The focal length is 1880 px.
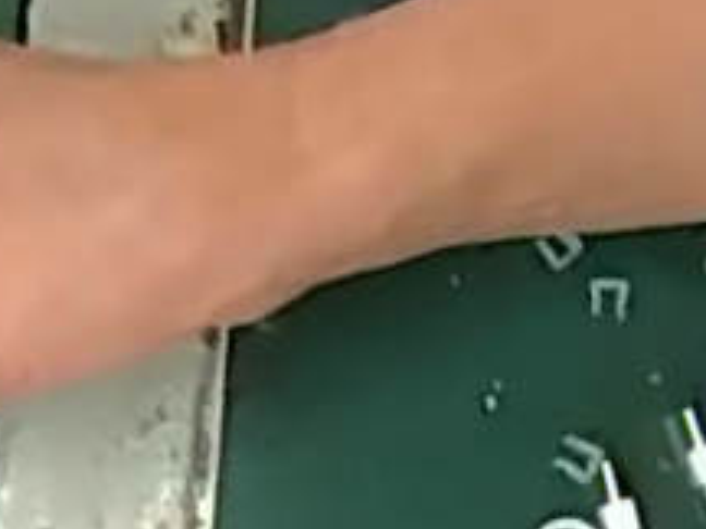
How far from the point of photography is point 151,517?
1.166ft

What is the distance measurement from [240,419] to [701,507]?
8.8 centimetres

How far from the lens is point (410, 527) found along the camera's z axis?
35.3cm

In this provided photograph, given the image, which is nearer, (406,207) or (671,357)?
(406,207)

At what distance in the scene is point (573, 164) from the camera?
1.022 ft

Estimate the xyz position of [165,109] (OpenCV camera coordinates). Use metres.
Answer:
(-0.029, -0.024, 0.296)

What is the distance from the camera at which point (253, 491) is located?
35.4 cm

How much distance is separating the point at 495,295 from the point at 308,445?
45mm

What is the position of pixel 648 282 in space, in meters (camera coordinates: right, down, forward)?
(0.056, 0.003, 0.357)

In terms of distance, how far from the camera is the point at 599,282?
0.358 meters

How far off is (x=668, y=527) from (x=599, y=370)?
0.032 meters

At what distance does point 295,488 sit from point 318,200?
0.254 feet

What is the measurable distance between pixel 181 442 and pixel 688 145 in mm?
112

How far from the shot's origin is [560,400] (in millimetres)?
356

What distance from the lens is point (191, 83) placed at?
300 mm

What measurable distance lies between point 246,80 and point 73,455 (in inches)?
3.64

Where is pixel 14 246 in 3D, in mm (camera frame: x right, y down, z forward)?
(-50, -3, 288)

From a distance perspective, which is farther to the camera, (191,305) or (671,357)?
(671,357)

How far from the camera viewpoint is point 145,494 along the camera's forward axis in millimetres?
356

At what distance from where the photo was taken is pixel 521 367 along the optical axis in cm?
35.7
